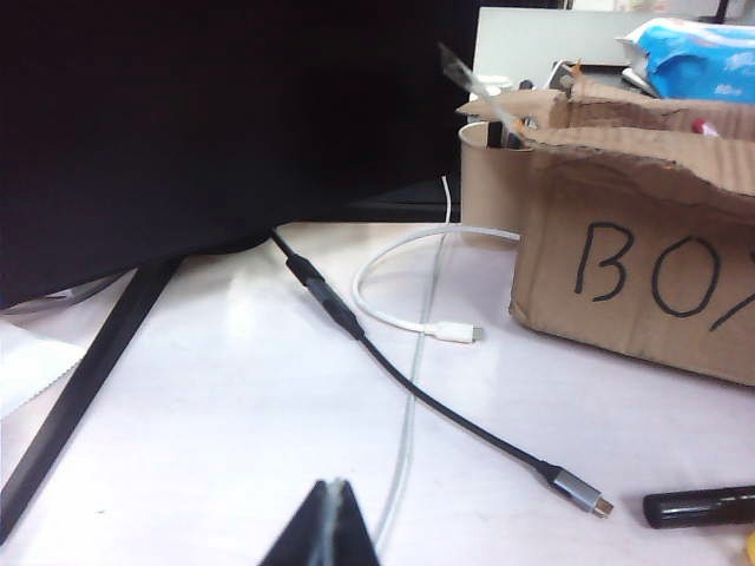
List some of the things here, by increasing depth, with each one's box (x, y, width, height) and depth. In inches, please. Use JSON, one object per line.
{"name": "black marker", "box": [643, 486, 112, 42], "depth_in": 9.6}
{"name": "black usb-c cable", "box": [271, 230, 341, 288], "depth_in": 9.9}
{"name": "black monitor", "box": [0, 0, 478, 308], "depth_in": 11.3}
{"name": "brown cardboard box", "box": [510, 127, 245, 259], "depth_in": 11.6}
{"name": "white paper", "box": [0, 320, 84, 99], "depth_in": 12.5}
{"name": "blue wipes package", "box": [621, 19, 134, 85], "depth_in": 16.3}

